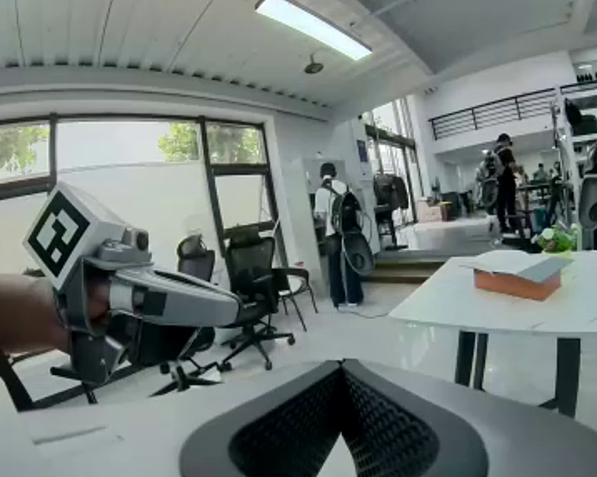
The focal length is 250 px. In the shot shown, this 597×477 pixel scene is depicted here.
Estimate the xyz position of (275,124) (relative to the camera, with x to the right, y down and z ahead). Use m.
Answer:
(-0.356, -1.629, 3.473)

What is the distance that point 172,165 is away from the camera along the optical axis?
2881 mm

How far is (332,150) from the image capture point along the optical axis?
4240 mm

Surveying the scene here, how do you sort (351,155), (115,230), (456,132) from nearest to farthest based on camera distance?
(115,230), (351,155), (456,132)

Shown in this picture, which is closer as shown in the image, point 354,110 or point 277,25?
point 277,25

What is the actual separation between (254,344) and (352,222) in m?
1.516

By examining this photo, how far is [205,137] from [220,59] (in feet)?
3.230

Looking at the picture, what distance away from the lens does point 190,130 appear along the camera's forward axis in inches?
118.97

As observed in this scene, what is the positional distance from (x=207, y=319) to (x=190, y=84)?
10.516 ft

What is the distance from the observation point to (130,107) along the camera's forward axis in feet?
7.894

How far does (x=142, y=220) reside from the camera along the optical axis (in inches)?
104.31

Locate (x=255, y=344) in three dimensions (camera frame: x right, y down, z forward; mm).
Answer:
(-381, 899, 2085)

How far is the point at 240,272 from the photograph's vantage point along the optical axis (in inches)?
94.69

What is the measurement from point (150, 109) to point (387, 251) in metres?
3.973

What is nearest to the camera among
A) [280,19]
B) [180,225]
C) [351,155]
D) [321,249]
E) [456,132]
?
[280,19]

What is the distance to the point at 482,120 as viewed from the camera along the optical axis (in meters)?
5.216

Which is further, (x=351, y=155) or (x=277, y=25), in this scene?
(x=351, y=155)

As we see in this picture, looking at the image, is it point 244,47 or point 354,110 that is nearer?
point 244,47

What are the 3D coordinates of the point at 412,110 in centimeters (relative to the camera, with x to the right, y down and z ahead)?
(259.8, -305.5, 515.6)

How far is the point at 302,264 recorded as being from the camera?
353.9 cm

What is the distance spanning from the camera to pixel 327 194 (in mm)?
2703

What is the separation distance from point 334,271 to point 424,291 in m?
1.975

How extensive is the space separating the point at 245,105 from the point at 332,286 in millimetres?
2577
